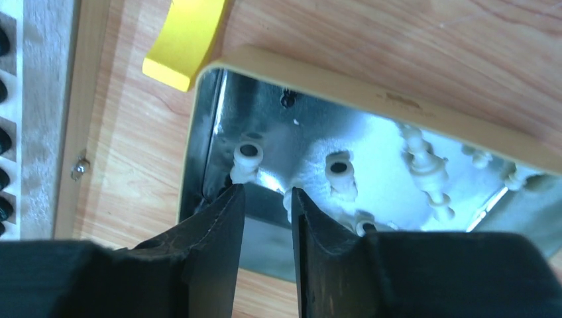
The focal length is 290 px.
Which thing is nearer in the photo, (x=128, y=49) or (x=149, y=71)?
(x=149, y=71)

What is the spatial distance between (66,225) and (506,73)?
0.316m

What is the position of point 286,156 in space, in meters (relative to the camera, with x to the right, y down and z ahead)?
(0.005, 0.000, 0.180)

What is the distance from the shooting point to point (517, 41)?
141 millimetres

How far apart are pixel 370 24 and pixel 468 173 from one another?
0.111m

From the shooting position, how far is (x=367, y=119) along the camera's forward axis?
16.5 centimetres

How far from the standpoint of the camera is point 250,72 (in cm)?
12.1

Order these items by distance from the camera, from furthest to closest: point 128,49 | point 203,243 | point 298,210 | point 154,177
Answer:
point 154,177
point 128,49
point 298,210
point 203,243

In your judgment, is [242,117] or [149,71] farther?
[242,117]

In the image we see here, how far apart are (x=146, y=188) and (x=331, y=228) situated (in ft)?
0.551

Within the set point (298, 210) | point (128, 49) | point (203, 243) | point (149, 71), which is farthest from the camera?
point (128, 49)

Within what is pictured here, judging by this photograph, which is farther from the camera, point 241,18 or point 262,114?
point 262,114

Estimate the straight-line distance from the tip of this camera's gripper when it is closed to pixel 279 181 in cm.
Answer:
3.8

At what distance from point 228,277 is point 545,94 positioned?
18.6 cm

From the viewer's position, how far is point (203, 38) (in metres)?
0.144

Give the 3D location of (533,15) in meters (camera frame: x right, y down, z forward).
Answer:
(0.122, -0.068, 0.135)

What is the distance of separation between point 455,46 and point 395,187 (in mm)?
89

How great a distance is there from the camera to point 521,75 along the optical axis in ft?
0.485

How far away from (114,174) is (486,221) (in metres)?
0.262

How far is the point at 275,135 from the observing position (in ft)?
0.570

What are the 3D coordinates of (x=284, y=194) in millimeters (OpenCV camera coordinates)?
(4, 25, 190)

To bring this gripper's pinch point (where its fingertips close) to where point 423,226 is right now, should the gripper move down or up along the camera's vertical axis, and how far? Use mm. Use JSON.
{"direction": "down", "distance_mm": 31}

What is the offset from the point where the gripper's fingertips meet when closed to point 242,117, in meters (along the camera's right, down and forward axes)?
(-0.015, -0.042, 0.021)

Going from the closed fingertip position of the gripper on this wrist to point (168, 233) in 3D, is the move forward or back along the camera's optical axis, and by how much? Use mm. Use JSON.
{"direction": "back", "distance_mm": 62}

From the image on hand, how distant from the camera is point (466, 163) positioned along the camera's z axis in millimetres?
173

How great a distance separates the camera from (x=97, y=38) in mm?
155

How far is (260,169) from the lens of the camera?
0.600 feet
